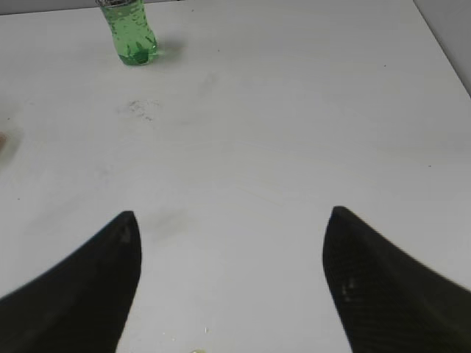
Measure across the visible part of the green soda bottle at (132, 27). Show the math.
Physical size ≈ 5.3 cm
Edges: (112, 36), (147, 21)
Size in pixels = √((147 − 112)² + (36 − 21)²) = 38 px
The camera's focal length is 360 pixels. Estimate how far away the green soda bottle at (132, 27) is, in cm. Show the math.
Depth = focal length × physical size ÷ size in pixels = 360 × 5.3 ÷ 38 = 50.2 cm
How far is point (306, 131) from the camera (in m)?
0.444
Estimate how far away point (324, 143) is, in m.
0.431
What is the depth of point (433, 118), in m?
0.443
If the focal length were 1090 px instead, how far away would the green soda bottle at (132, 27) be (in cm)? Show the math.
Depth = focal length × physical size ÷ size in pixels = 1090 × 5.3 ÷ 38 = 152.0 cm
